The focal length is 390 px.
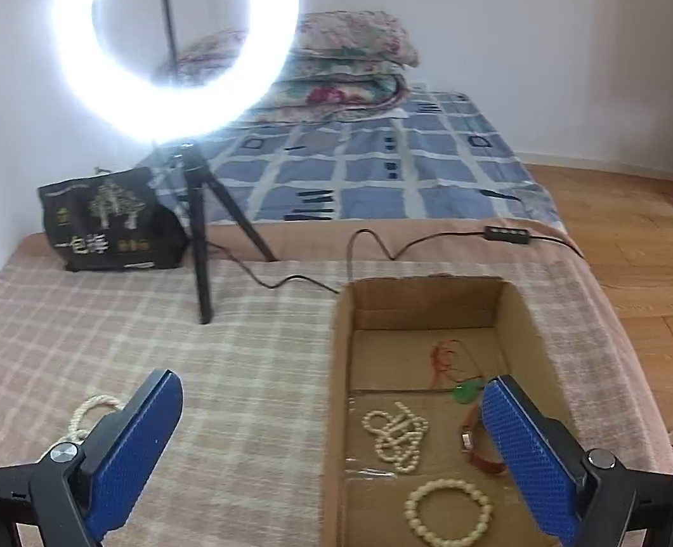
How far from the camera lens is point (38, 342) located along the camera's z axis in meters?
0.403

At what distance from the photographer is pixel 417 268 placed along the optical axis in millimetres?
480

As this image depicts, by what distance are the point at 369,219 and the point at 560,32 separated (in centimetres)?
136.5

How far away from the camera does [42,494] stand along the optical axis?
0.050 m

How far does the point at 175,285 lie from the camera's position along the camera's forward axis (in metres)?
0.492

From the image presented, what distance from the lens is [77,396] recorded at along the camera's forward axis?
0.342 metres

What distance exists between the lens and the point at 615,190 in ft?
4.378

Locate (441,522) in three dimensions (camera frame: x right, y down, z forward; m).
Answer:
(0.076, 0.179, 0.232)

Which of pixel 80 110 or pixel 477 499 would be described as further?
pixel 80 110

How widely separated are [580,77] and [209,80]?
1452mm

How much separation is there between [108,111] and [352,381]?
37.6cm

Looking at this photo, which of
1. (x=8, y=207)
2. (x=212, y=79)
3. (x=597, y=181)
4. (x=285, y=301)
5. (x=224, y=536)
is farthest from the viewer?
(x=597, y=181)

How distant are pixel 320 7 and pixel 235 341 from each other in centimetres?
139.6

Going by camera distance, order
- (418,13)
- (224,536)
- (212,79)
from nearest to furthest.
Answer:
1. (224,536)
2. (212,79)
3. (418,13)

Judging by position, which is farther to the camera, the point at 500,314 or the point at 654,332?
the point at 654,332

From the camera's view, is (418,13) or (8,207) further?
(418,13)

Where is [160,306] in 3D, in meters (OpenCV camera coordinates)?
(-0.222, 0.043, 0.457)

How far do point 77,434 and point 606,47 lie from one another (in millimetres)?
1969

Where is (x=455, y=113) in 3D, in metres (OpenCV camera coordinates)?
(0.379, -0.503, 1.127)

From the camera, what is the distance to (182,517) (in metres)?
0.250

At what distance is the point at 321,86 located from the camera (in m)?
1.024

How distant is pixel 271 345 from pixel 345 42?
85.0 centimetres

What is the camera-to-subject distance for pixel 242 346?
0.398 meters
